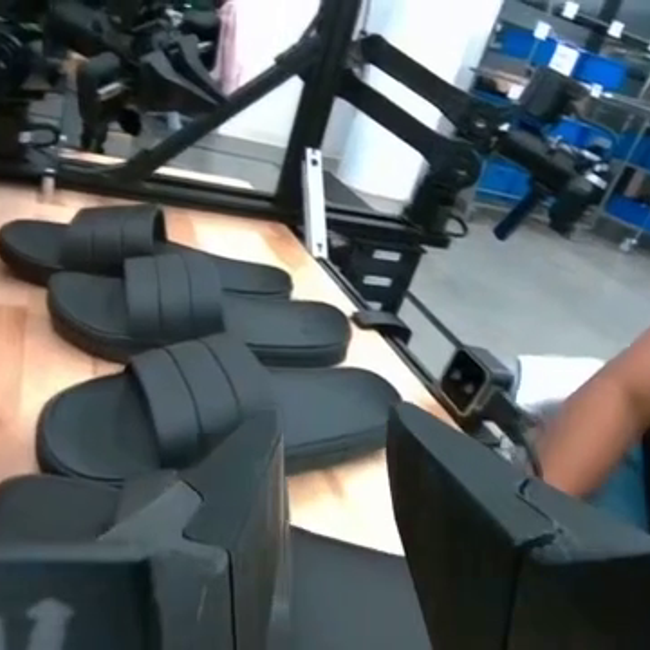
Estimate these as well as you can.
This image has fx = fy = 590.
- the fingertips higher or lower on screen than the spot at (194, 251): Lower.
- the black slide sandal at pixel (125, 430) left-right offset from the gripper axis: Left by 103 millimetres.
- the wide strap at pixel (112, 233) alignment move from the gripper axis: Left by 158 millimetres / down by 36 millimetres.
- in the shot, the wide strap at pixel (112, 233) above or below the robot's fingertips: Above.
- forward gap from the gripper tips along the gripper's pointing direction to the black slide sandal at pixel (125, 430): 197 millimetres.
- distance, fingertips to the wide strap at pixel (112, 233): 423 millimetres.
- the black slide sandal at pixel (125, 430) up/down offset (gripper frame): Down by 112 millimetres.
